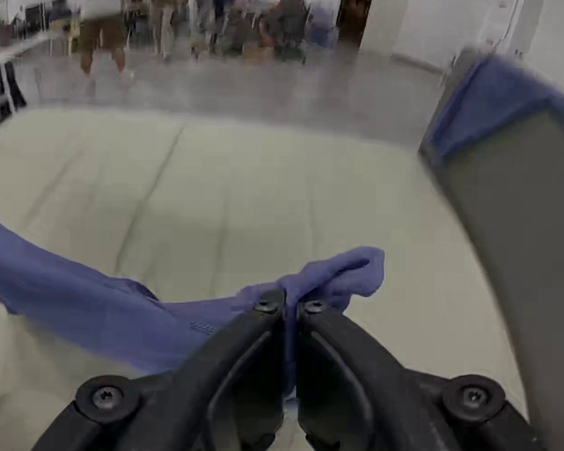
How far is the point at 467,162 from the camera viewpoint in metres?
0.651

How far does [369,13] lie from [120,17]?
18.645ft

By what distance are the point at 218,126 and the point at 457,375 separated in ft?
3.304

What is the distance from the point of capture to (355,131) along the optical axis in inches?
83.98

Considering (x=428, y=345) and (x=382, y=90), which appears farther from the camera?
(x=382, y=90)

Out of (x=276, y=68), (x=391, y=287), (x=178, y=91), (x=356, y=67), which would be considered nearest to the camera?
(x=391, y=287)

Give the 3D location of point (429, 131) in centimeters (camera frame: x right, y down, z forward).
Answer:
(56.1, -34.0, 83.6)

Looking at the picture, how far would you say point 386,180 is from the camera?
79.9 cm

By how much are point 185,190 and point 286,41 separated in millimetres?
3730

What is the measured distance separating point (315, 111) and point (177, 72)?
69.68 inches

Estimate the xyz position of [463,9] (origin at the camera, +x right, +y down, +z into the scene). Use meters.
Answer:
(4.792, -5.374, 3.939)

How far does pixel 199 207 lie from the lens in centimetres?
60.8

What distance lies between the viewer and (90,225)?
1.676 ft

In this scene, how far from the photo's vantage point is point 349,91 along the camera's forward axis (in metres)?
2.890

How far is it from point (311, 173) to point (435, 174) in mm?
480

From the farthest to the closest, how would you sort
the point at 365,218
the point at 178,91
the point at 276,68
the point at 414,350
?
the point at 276,68
the point at 178,91
the point at 365,218
the point at 414,350

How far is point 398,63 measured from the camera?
5210 mm

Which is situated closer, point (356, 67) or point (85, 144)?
point (85, 144)

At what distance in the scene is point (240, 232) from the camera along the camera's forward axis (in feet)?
1.910

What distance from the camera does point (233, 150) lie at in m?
0.783

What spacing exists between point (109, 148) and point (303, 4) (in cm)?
363.0

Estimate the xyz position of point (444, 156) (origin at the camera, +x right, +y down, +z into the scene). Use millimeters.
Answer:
(559, -220, 753)

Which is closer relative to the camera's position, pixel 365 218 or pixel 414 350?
pixel 414 350
